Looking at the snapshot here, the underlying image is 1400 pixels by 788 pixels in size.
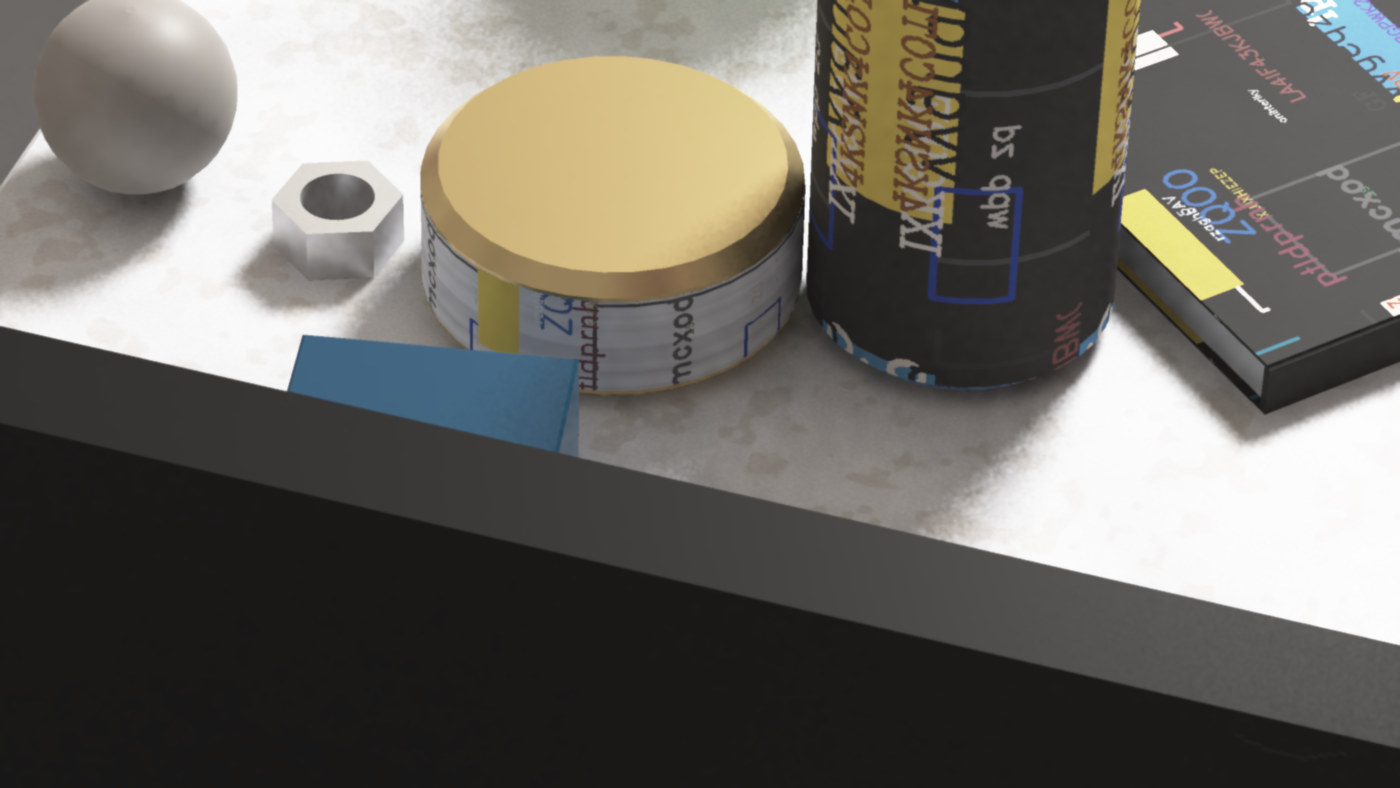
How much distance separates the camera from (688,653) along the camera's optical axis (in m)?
0.744

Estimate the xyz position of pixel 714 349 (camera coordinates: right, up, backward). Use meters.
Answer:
(0.003, 0.010, -1.152)

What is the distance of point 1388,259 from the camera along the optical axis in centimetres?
117.6

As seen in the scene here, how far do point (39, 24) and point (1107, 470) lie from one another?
1.756m

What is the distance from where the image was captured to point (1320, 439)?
1.151m

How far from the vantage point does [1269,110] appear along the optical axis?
3.993 ft

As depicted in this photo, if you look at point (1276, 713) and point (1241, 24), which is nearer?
point (1276, 713)

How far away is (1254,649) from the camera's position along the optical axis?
72.7cm

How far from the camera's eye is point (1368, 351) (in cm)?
116.3

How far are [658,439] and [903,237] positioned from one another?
7.0 centimetres

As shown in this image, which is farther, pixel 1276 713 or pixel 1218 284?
pixel 1218 284

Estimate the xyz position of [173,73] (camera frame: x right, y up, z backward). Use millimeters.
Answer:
(-117, 71, -1179)

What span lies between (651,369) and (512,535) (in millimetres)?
407

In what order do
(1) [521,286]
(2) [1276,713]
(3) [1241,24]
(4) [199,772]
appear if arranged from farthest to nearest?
(3) [1241,24] > (1) [521,286] > (4) [199,772] > (2) [1276,713]

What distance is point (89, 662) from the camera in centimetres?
78.4

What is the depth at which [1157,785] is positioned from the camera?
2.400 ft

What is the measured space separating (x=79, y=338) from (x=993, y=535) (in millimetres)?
208
